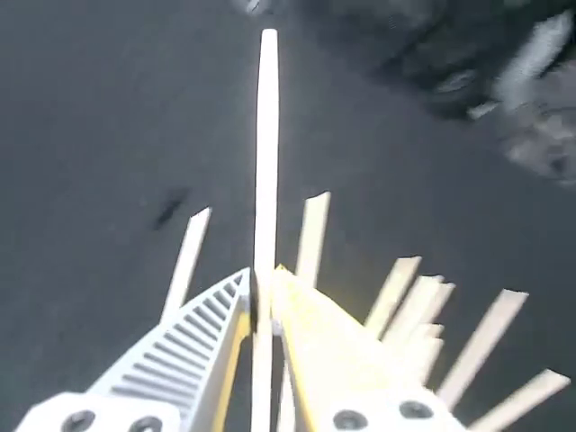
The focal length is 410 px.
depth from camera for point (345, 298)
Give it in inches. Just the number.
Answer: 12.5
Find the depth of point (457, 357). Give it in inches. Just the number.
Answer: 12.3
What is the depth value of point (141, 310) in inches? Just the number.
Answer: 11.8
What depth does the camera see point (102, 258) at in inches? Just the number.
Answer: 12.1
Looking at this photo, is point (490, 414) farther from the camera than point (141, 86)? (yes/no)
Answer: no
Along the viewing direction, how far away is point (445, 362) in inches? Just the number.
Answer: 12.2
